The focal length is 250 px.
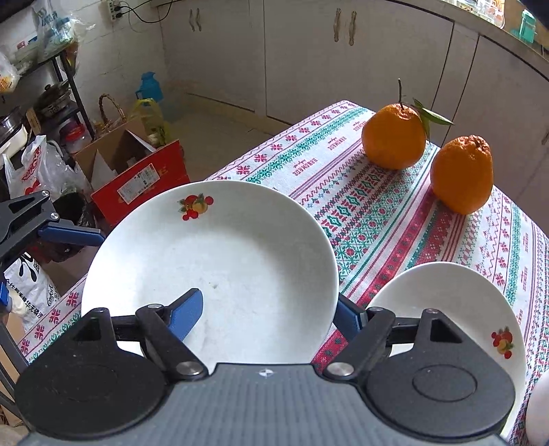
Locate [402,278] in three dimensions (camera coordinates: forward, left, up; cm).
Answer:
(16.4, -9.9, -3.1)

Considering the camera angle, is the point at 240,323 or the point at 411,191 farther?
the point at 411,191

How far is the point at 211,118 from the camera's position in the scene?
1.424 meters

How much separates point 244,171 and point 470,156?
0.815 ft

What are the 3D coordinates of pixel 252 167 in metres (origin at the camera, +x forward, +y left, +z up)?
(0.282, 0.015, 0.077)

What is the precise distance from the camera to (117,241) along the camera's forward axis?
0.169 metres

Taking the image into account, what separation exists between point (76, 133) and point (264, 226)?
1.335 meters

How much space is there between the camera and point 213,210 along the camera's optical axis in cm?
19.2

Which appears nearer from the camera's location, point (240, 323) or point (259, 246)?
point (240, 323)

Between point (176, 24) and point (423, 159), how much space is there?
1547 mm

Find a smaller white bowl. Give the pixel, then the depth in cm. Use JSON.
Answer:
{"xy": [446, 295], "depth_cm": 16.9}

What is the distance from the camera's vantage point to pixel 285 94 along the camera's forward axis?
1049 mm

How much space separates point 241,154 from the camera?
1.208 meters

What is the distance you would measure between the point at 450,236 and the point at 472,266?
4.3 centimetres

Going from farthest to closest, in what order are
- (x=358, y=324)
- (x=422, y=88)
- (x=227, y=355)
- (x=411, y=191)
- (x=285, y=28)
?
1. (x=285, y=28)
2. (x=422, y=88)
3. (x=411, y=191)
4. (x=227, y=355)
5. (x=358, y=324)

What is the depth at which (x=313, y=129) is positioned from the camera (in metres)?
0.326

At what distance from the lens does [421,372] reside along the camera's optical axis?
0.049 meters

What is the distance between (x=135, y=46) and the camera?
107.9 centimetres
